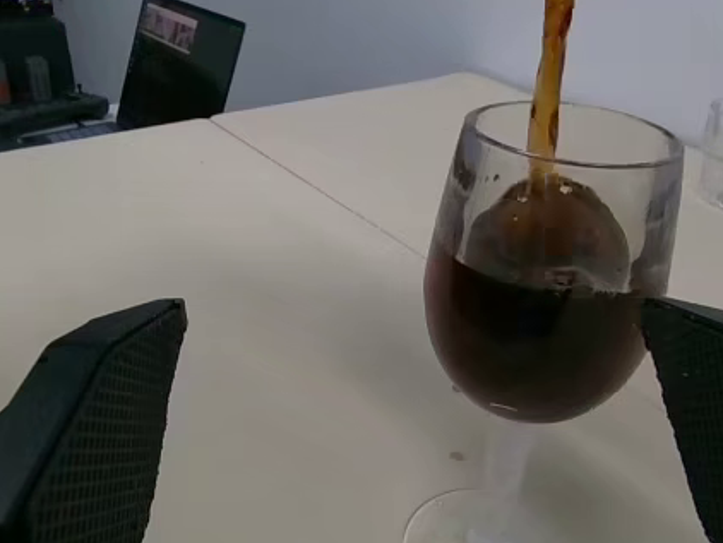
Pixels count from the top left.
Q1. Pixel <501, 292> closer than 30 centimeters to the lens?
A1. Yes

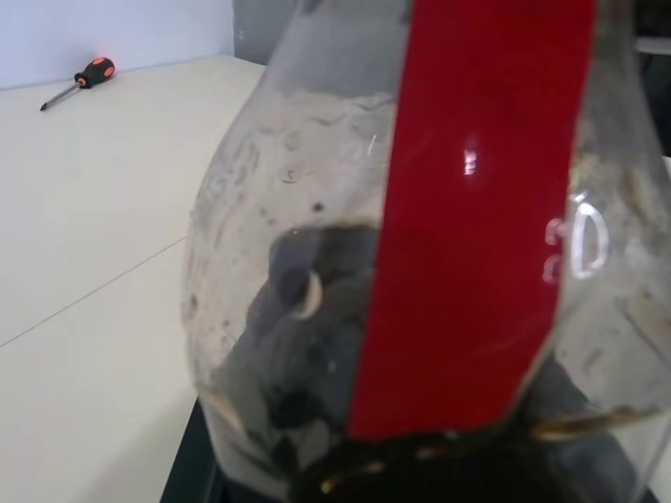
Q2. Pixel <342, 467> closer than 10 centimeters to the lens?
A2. Yes

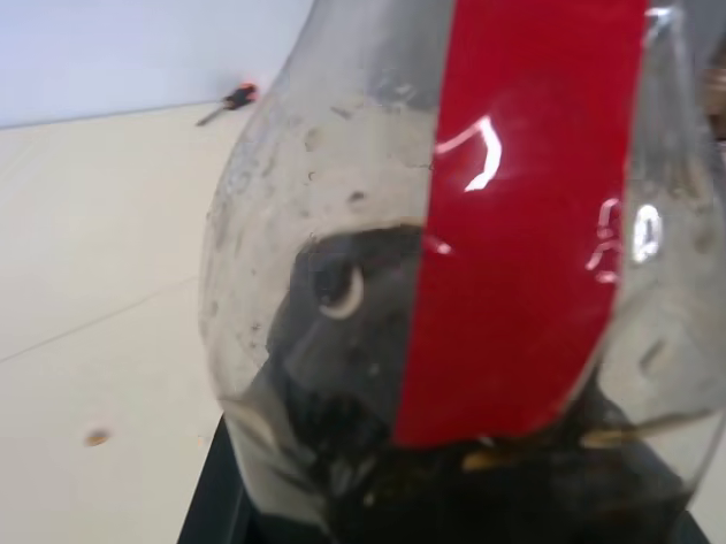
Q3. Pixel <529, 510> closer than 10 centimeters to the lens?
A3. Yes

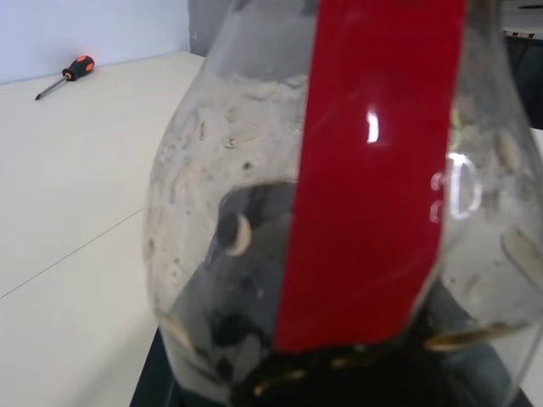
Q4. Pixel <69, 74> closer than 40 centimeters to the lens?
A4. No

